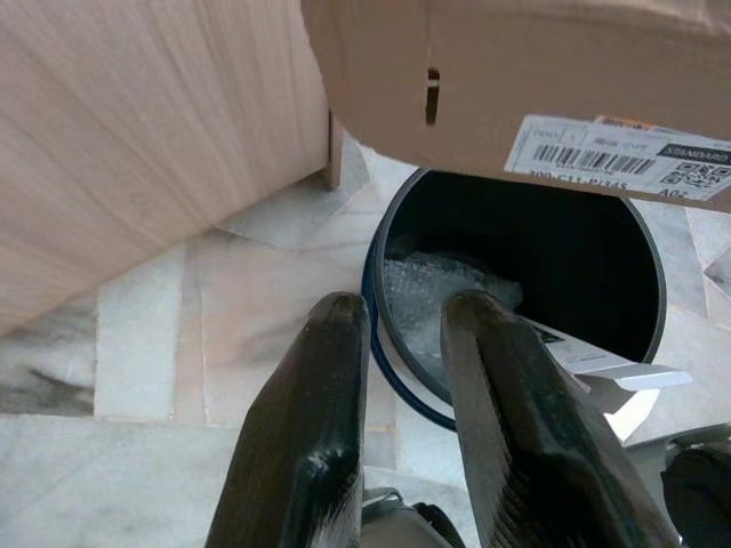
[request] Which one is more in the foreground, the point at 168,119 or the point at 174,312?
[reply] The point at 168,119.
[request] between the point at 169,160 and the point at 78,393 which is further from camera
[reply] The point at 78,393.
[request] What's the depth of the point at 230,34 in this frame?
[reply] 354 millimetres.
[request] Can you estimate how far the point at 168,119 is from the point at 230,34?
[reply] 94 millimetres.
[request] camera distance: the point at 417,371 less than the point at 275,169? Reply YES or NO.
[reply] YES.
